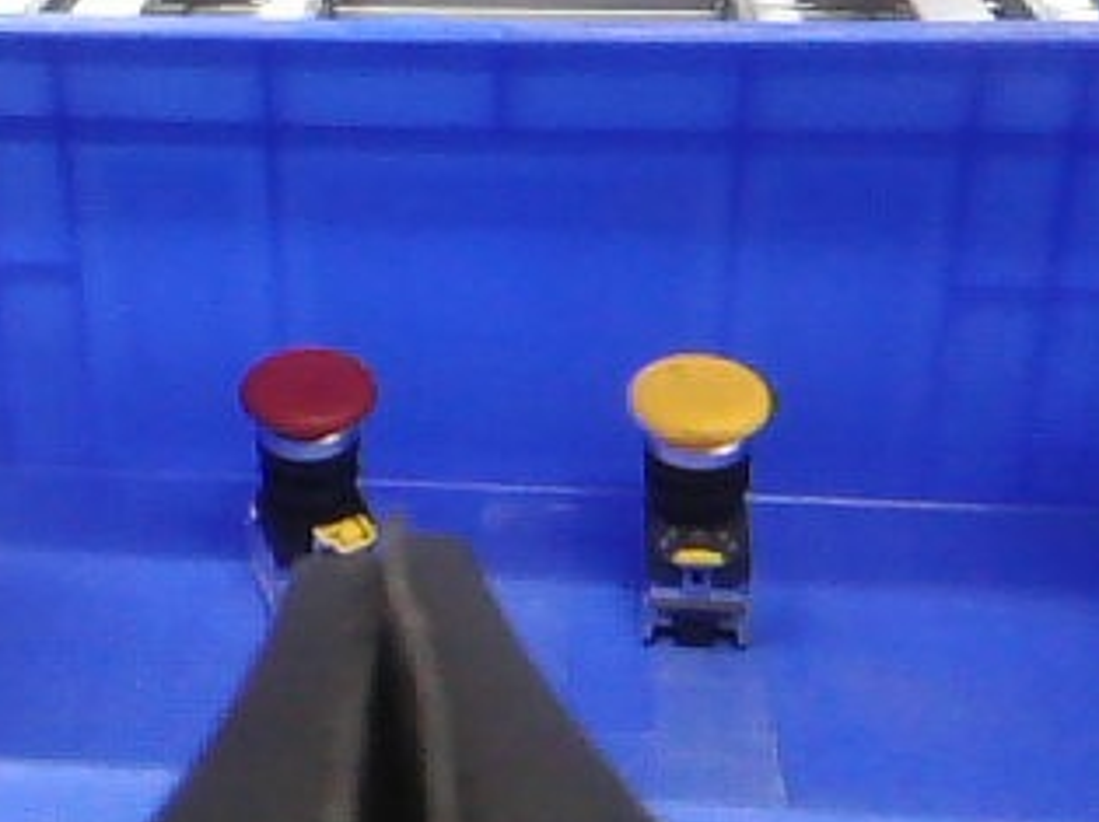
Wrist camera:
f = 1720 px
Query: For the dark red button, is its width over 20 mm? Write 1 for yes and 0 for no.
Result: 1
Query: How far is the dark red button from me, looking through this camera in mm?
Result: 483
